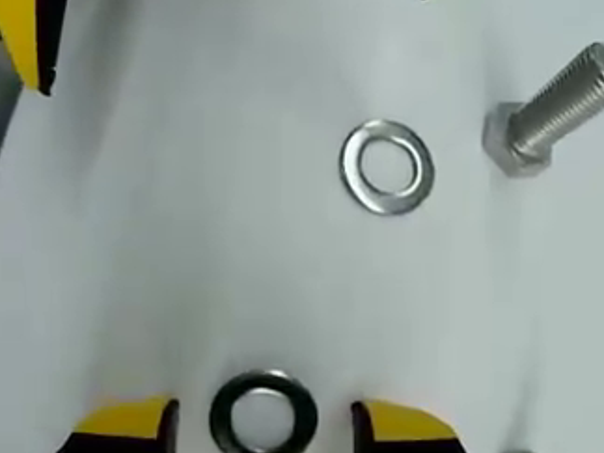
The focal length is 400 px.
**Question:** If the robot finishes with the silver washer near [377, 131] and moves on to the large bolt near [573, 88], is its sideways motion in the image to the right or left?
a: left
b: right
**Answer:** b

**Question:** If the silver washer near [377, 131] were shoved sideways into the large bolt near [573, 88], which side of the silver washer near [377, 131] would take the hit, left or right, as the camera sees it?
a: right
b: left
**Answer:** a

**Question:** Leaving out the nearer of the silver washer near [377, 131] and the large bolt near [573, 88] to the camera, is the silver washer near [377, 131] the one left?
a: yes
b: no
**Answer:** a

